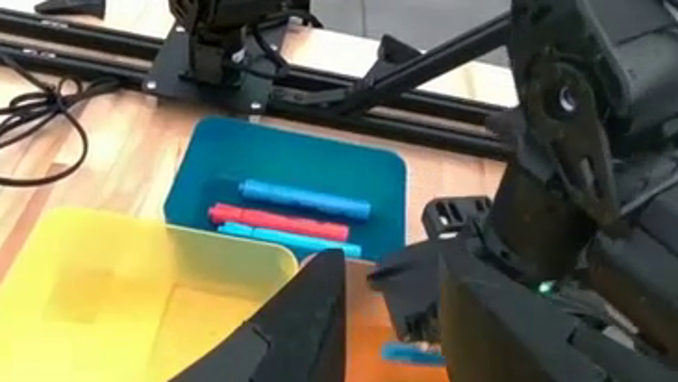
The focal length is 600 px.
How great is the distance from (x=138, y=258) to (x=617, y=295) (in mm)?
338

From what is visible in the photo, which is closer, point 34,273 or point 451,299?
point 451,299

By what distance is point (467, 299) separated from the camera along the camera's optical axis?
0.09 m

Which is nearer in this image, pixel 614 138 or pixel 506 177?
pixel 614 138

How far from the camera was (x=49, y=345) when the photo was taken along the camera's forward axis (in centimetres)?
42.8

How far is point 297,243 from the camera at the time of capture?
0.51m

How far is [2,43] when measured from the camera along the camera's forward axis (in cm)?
61.9

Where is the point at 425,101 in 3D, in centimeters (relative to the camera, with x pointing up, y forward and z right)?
(10.2, 67.8, 9.8)

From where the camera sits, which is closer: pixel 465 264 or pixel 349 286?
pixel 465 264

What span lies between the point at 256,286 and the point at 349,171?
134 mm

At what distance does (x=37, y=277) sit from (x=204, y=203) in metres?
0.15

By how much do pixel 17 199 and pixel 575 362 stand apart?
1.757ft

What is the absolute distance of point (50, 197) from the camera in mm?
517

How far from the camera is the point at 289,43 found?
28.79 inches

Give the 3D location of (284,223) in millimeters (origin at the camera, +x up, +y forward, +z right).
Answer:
(-28, 522, -47)

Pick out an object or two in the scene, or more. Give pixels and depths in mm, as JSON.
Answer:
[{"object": "rectangular yellow tray", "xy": [117, 303], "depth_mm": 459}]

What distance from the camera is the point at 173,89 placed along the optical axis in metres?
0.61

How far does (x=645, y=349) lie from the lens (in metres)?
0.28
